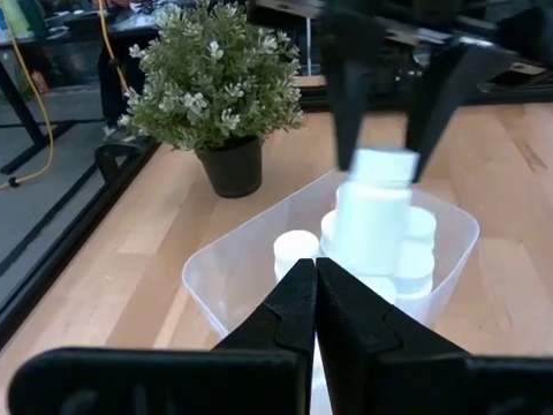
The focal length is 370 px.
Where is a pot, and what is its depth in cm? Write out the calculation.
Pixel: (233, 161)
Edges: (208, 177), (261, 161)
Size in pixels = √((261 − 208)² + (177 − 161)²) = 55 px
Actual size ≈ 6.7 cm
Distance from the camera = focal length × actual size / size in pixels = 370 × 6.7 / 55 = 45.1 cm
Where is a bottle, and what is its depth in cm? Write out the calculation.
Pixel: (373, 203)
Edges: (363, 274), (381, 149)
Size in pixels = √((381 − 363)² + (274 − 149)²) = 126 px
Actual size ≈ 7.2 cm
Distance from the camera = focal length × actual size / size in pixels = 370 × 7.2 / 126 = 21.1 cm
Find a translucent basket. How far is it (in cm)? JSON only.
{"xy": [227, 270], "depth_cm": 32.5}
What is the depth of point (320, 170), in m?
0.499
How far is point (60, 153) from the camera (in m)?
2.492
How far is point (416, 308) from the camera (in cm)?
26.7
